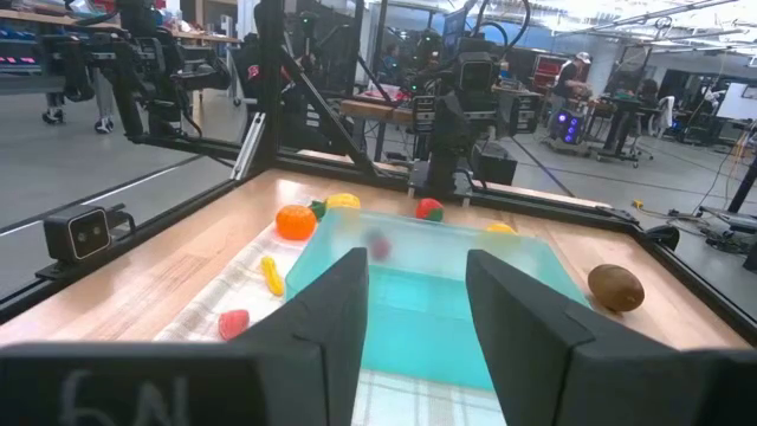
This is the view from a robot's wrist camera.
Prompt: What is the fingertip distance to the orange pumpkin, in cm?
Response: 40.2

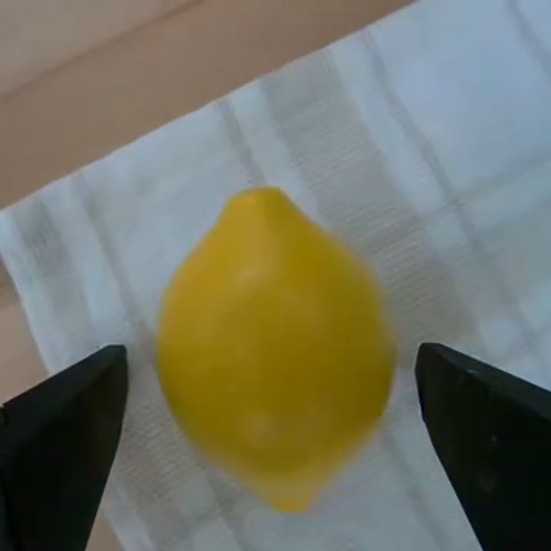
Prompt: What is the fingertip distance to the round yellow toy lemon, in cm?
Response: 3.5

